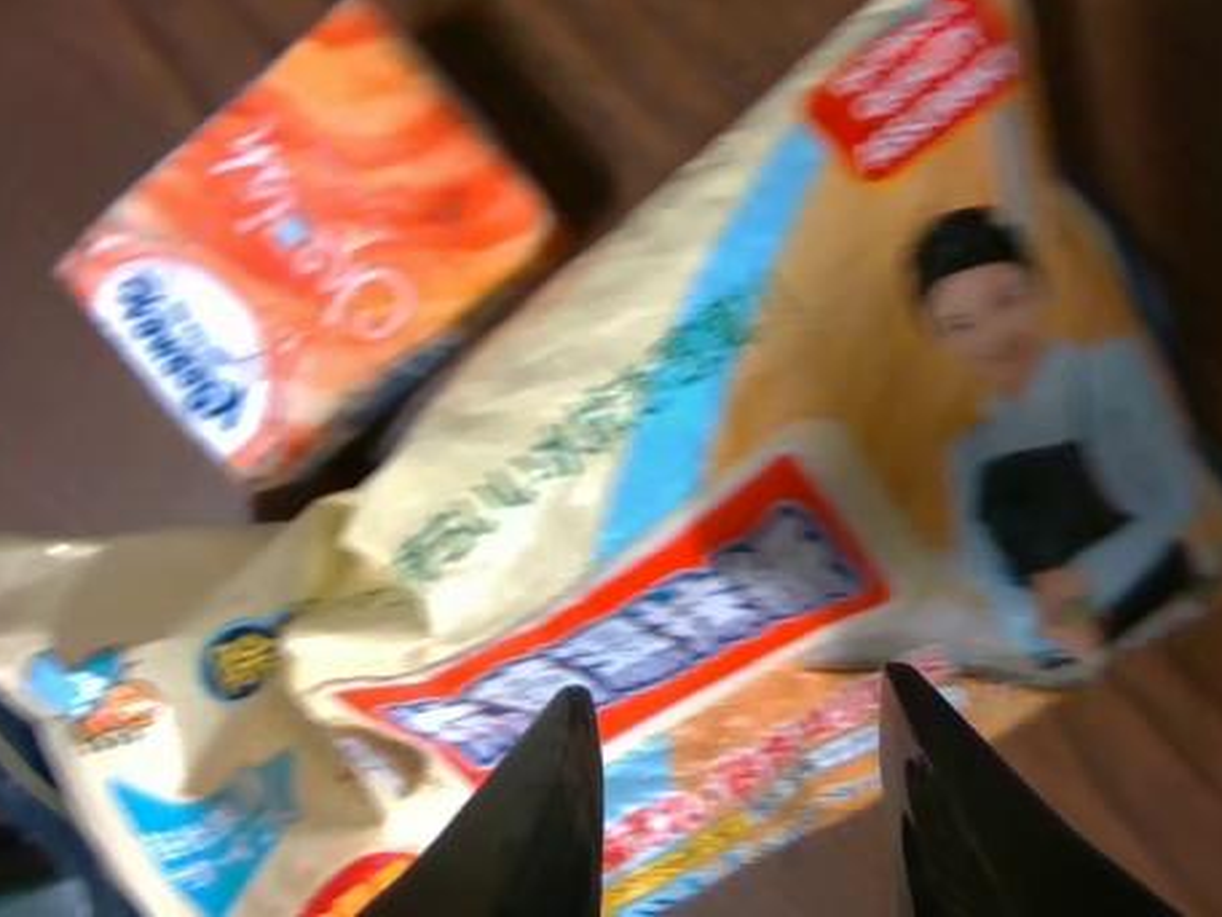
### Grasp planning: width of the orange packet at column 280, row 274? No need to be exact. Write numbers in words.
seven centimetres

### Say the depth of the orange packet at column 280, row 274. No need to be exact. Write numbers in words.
fourteen centimetres

